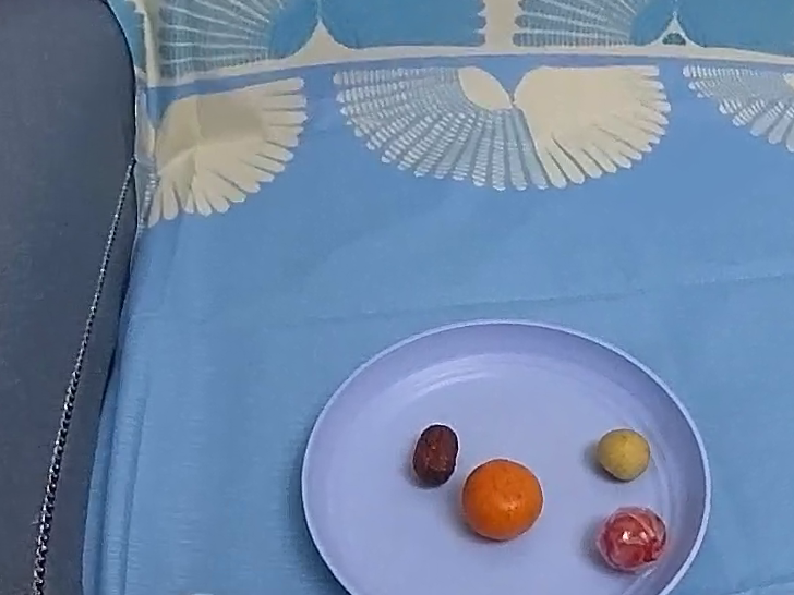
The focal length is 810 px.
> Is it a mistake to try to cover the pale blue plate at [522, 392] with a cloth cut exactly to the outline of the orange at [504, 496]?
yes
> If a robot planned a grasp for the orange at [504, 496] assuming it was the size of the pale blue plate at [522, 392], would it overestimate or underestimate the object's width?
overestimate
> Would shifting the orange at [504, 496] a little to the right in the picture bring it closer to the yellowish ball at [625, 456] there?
yes
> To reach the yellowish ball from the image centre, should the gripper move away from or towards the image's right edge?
towards
